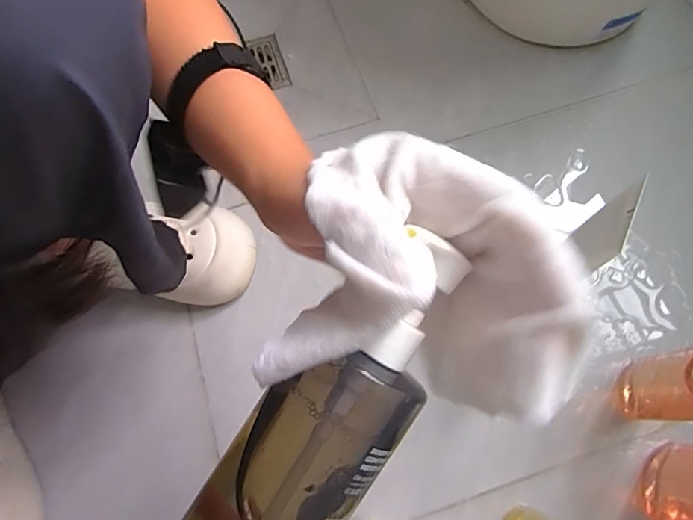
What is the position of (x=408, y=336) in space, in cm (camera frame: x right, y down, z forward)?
(2.6, 3.2, 18.6)

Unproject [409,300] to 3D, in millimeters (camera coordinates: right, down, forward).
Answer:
(21, 14, 147)

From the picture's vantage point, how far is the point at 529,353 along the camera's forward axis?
0.496ft

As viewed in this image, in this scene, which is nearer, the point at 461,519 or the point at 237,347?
the point at 461,519

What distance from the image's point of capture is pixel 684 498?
1.275 feet

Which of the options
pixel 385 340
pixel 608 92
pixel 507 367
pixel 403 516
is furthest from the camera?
pixel 608 92

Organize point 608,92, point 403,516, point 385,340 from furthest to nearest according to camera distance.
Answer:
1. point 608,92
2. point 403,516
3. point 385,340

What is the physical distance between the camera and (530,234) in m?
0.154

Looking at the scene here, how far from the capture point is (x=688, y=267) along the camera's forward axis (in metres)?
0.520

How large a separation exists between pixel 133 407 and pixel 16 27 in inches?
17.05

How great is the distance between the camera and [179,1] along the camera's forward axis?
29.0cm

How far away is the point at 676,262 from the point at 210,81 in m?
0.552

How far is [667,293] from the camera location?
51.0 centimetres

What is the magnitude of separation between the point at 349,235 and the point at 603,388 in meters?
0.441

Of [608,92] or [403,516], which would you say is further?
[608,92]

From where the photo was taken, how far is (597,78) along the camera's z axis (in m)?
0.603

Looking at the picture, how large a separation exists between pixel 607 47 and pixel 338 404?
68.1 centimetres

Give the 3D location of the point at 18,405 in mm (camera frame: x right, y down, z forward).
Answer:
(-346, 153, 475)

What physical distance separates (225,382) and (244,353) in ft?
0.124

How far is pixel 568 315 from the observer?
0.145 m

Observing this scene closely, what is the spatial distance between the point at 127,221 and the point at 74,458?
0.353m

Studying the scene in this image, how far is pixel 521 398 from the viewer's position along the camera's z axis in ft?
0.503

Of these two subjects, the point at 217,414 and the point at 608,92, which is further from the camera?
the point at 608,92
